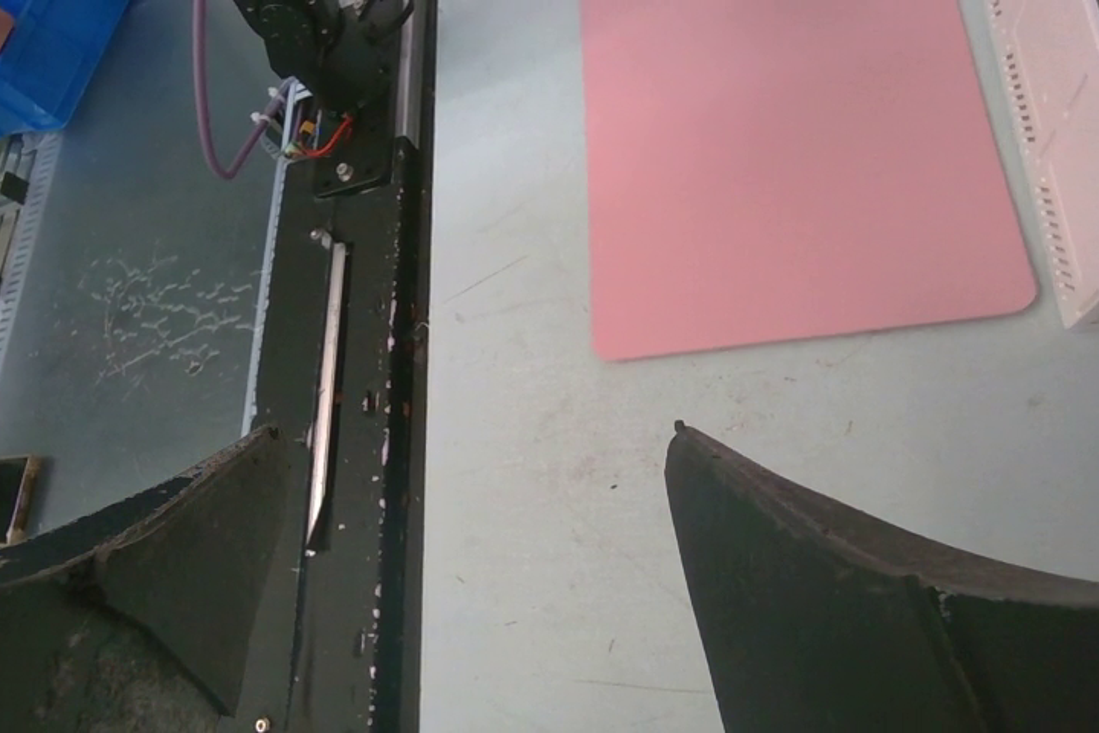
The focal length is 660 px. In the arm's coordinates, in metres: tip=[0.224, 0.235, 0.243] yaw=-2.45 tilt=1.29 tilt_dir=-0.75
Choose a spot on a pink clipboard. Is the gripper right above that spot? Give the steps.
Pink clipboard: at (803, 214)
Going straight down, the gripper lands at: (655, 542)
Error right in the image ≈ 0.101 m
Error up in the image ≈ 0.175 m
Image right, in the arm's axes = (cos(yaw), sin(yaw)) = (cos(-2.45), sin(-2.45)) = (-0.770, -0.638)
Image up, in the arm's axes = (-sin(yaw), cos(yaw)) = (0.638, -0.770)
Move = error right * image right + error up * image up = 0.101 * (-0.770, -0.638) + 0.175 * (0.638, -0.770) = (0.034, -0.199) m
Goal = tip + move = (0.224, 0.235) + (0.034, -0.199) = (0.258, 0.036) m
Length of the move = sqrt(0.034^2 + (-0.199)^2) = 0.202 m
Lined up (within 0.02 m)? 0.202 >= 0.02, so no
